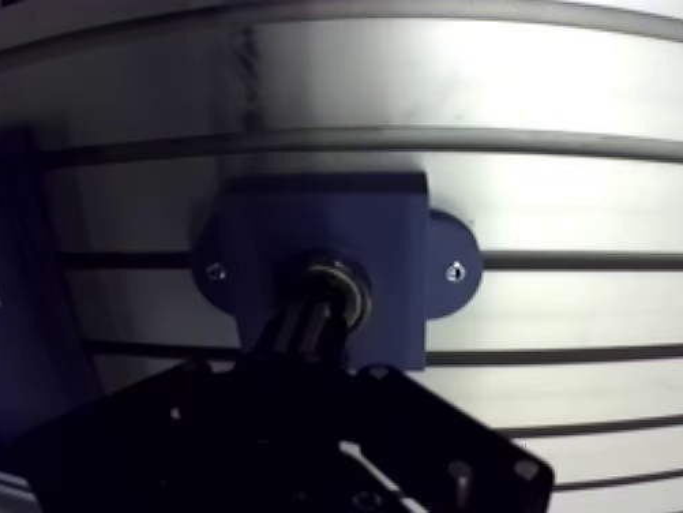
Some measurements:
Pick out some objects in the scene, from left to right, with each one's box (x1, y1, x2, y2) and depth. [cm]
blue mounting block: [192, 172, 483, 370]; 18.5 cm
metal screw: [206, 262, 226, 282]; 20.5 cm
metal ring: [304, 259, 372, 333]; 18.3 cm
metal screw: [446, 261, 466, 284]; 20.6 cm
metal screw: [514, 460, 540, 482]; 9.4 cm

